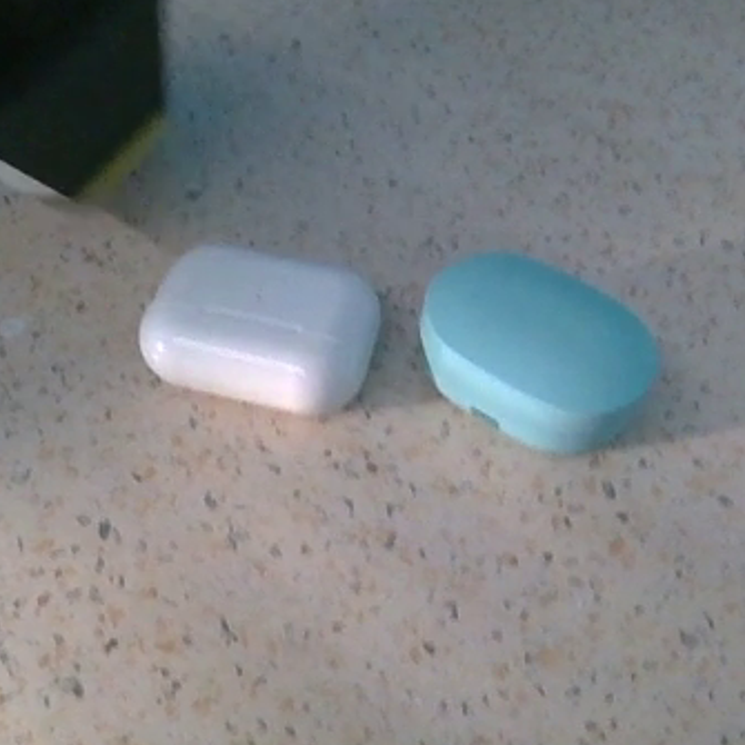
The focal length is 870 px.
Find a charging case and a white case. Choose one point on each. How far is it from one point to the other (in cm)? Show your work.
Charging case: at (532, 350), depth ~ 20.7 cm
White case: at (241, 323), depth ~ 21.7 cm
Offset in the image plane ~ 7.1 cm
Depth offset = 21.7 - 20.7 = 1.0 cm
Total distance = sqrt(offset in the image plane**2 + depth offset**2) = sqrt(7.1**2 + 1.0**2) = 7.2 cm
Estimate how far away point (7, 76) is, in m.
0.184
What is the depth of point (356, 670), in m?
0.192
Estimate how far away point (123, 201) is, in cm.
27.2
